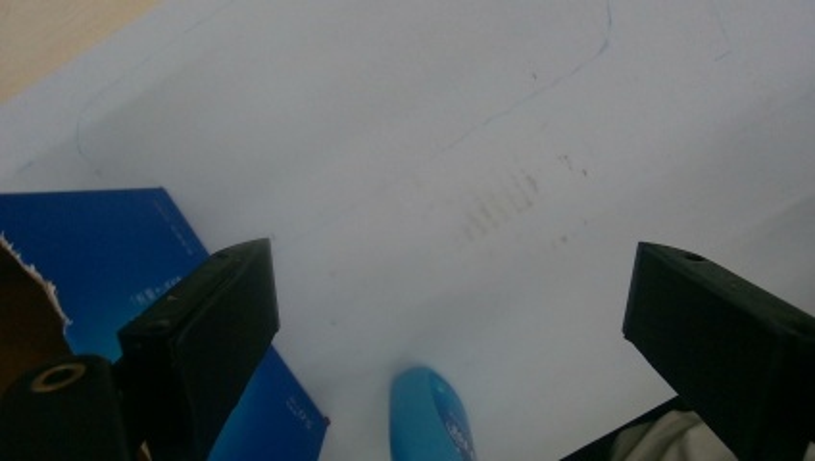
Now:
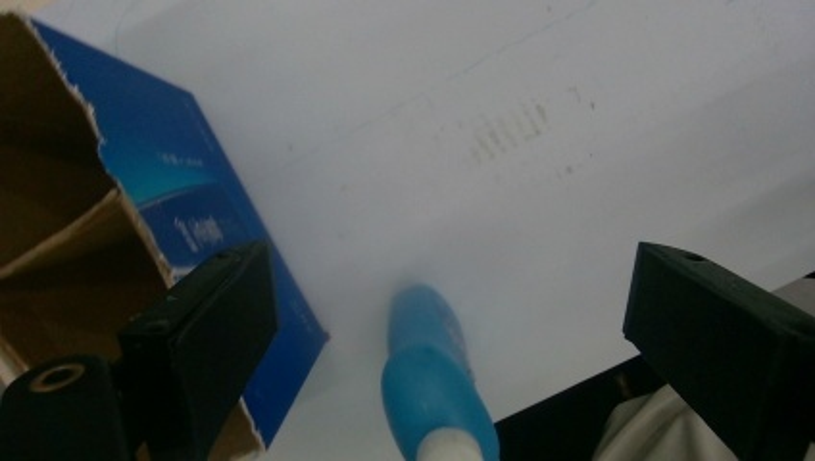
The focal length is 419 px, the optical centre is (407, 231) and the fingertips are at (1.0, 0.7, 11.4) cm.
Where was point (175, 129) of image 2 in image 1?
[147, 245]
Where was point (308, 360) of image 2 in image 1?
[311, 453]
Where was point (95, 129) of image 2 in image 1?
[62, 310]
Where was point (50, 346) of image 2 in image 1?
out of view
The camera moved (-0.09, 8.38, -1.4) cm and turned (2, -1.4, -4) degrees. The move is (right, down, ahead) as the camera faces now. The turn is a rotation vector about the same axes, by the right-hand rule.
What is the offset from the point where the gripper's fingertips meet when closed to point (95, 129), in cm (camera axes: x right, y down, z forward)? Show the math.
Same point in image 1: (62, 310)
Lens distortion: small
Without the rotation = (62, 310) rotated by (-2, 1.4, 4) degrees = (72, 300)
Disparity in y = 300 − 129 = 171 px
Pixels from centre = 300 − 231 = 69 px
Depth = (focal length × move down − pixels from centre × move ahead) ÷ disparity = (419 × 8.38 − 69 × (-1.4)) ÷ 171 = (3511.22 − (-96.6)) ÷ 171 = 3607.82 ÷ 171 = 21.1 cm
Right of the camera ≈ -15.9 cm
Down from the camera ≈ -5.2 cm
Offset = (right, down, depth) − fingertips = (-15.9, -5.2, 21.1) − (1.0, 0.7, 11.4) = (-16.9, -5.9, 9.7) cm
Between the fingers? no
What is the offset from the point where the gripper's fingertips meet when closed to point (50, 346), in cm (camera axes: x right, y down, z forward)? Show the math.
Same point in image 1: out of view, so can't triangulate
Depth by eye ≈ 22.6 cm
Right of the camera ≈ -19.5 cm
Down from the camera ≈ 6.3 cm
Offset = (right, down, depth) − fingertips = (-19.5, 6.3, 22.6) − (1.0, 0.7, 11.4) = (-20.5, 5.6, 11.2) cm
Between the fingers? no
